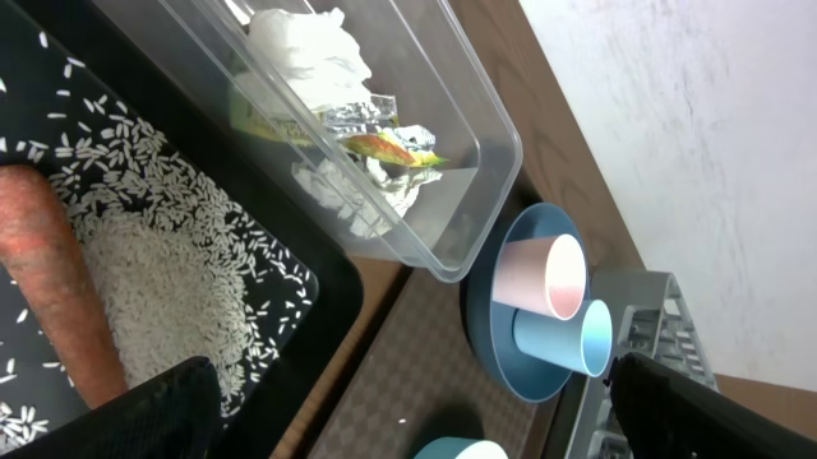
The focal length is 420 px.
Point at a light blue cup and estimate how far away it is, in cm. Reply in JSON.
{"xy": [571, 343], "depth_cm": 39.7}
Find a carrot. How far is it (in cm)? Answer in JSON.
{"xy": [41, 253], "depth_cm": 17.4}
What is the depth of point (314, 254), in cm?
28.5
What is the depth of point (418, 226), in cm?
30.6
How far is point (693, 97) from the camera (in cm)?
49.8
